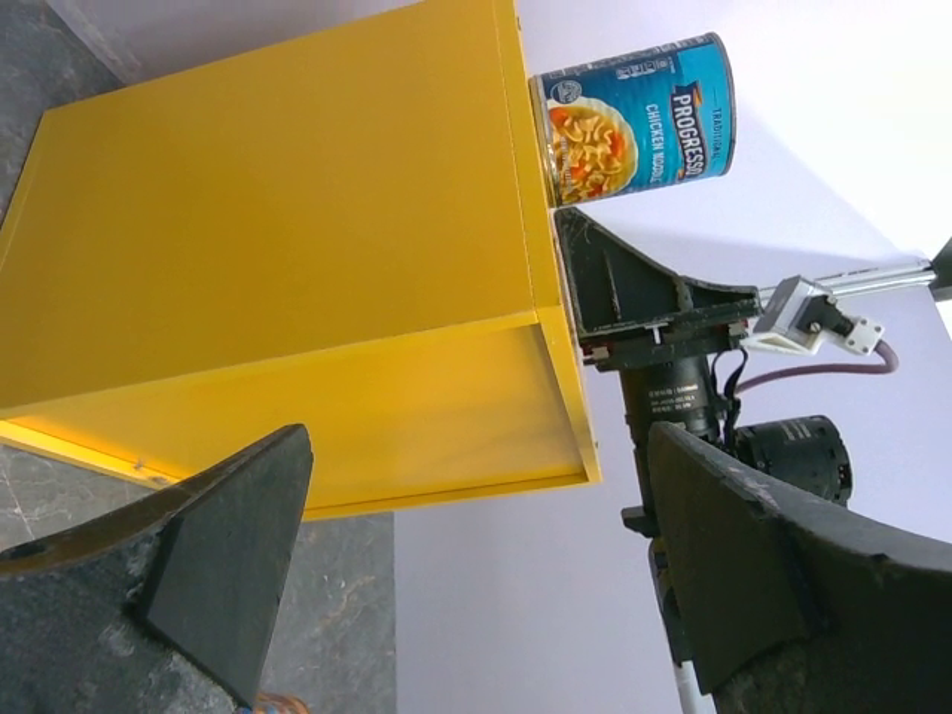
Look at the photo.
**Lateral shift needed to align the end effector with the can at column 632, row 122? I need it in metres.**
right 0.091 m

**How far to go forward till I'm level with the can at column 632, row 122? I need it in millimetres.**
around 239 mm

